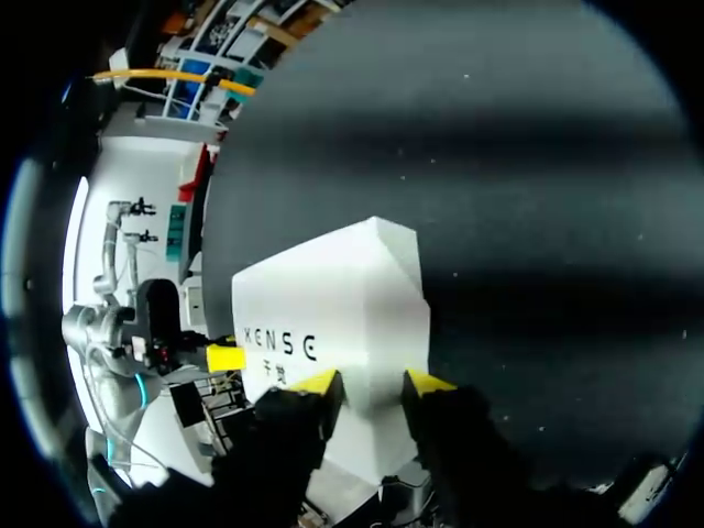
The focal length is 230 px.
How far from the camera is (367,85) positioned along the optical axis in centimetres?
15.6

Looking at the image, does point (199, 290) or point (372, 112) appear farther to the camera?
point (199, 290)

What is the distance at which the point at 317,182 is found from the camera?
19.5 centimetres

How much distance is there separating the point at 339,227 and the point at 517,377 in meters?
0.159

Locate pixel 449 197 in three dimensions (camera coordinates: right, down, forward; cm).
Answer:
(4.6, -4.8, 11.9)

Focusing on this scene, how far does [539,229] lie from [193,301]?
2.932 metres

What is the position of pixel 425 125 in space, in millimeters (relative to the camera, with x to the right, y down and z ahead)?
(38, -104, 125)

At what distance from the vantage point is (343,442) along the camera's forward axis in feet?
0.339

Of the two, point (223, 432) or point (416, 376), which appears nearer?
point (416, 376)

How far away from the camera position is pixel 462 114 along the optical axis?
107 mm

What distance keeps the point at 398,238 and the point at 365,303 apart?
0.038m

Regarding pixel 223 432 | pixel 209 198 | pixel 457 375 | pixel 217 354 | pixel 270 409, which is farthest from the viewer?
pixel 223 432

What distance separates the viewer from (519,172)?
91 mm

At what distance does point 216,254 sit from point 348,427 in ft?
1.666

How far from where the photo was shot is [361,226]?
0.102m

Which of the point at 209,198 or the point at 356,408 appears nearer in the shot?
the point at 356,408

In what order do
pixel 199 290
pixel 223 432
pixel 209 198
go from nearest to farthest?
pixel 209 198 < pixel 223 432 < pixel 199 290

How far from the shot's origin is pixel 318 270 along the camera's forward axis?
0.118 m

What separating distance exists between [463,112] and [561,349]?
0.146 metres

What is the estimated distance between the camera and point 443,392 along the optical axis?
7.9 cm

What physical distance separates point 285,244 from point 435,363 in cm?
18.5

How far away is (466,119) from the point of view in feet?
0.347

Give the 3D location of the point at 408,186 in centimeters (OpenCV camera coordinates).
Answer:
(2.6, -6.0, 13.5)
